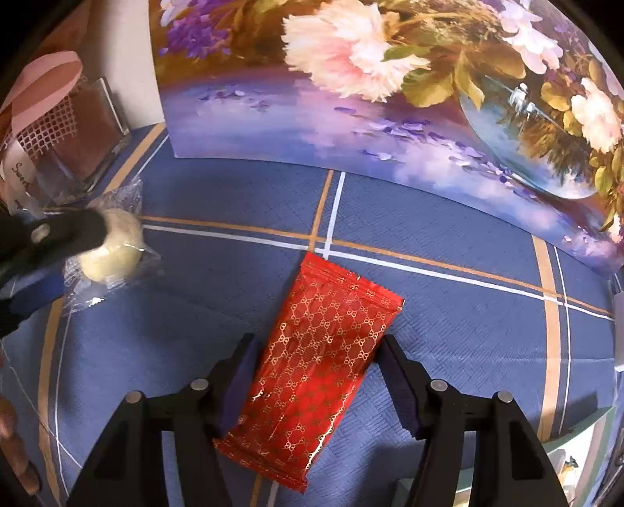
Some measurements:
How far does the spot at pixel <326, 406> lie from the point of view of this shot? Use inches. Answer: 3.8 inches
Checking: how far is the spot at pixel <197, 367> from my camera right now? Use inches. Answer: 4.5 inches
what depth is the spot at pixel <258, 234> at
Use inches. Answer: 5.9 inches
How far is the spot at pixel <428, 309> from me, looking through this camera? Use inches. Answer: 5.2 inches
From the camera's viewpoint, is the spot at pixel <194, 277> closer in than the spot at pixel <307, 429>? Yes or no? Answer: no
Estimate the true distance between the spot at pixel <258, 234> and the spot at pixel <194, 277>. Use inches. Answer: 1.9 inches
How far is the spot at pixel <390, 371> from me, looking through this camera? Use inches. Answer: 3.6 inches
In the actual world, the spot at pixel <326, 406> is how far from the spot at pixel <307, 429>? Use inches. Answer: 0.6 inches
